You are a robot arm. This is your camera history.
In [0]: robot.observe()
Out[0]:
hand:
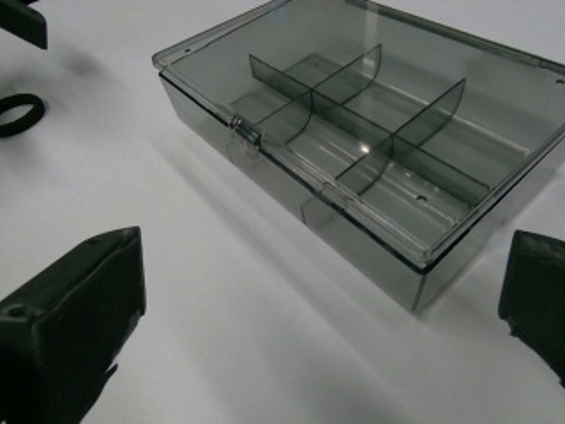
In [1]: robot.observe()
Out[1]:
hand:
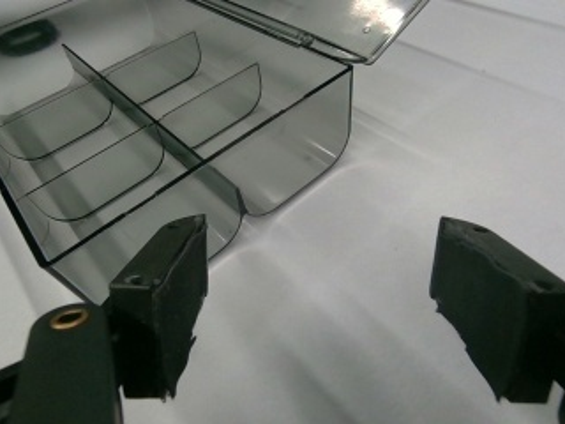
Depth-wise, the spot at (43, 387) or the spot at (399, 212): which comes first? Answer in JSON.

{"value": "spot at (43, 387)"}

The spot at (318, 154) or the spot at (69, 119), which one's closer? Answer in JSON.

{"value": "spot at (318, 154)"}

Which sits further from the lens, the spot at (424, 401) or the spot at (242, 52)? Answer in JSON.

{"value": "spot at (242, 52)"}

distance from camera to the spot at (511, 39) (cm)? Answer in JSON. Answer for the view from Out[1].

{"value_cm": 22.3}

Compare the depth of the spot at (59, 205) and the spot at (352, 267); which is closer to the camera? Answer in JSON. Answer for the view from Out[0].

{"value": "spot at (352, 267)"}

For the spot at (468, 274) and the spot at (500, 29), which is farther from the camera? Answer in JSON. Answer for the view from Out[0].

{"value": "spot at (500, 29)"}

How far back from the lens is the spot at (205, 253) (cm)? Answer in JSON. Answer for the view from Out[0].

{"value_cm": 19.5}

